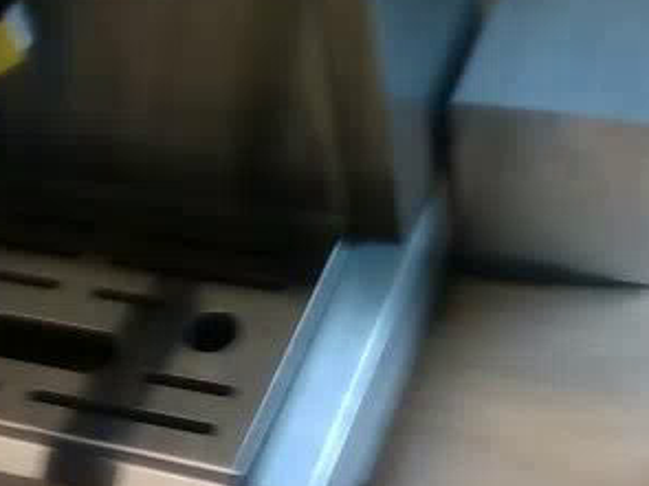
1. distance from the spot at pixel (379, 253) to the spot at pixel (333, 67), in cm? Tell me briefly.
7.1 centimetres
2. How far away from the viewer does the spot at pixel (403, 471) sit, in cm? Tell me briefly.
46.5 centimetres, roughly.
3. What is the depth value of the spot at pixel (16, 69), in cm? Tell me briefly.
Somewhere near 48.3 centimetres.
